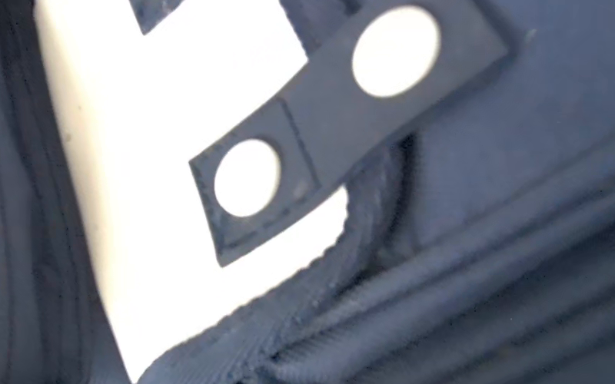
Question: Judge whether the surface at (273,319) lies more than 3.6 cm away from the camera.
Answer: Yes.

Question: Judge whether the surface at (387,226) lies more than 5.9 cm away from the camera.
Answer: Yes.

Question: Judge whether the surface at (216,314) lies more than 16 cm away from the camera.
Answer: No.

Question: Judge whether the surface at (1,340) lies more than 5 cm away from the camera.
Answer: Yes.

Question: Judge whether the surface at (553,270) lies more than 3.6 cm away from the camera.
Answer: Yes.

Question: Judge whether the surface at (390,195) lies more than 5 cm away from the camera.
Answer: Yes.

